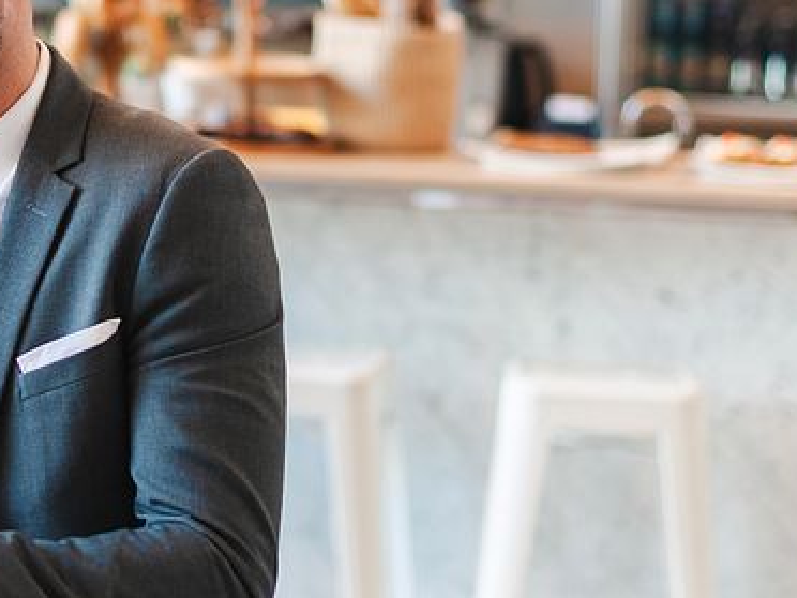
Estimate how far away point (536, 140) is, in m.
4.11
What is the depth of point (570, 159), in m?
4.01
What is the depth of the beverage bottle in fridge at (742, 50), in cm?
623.8
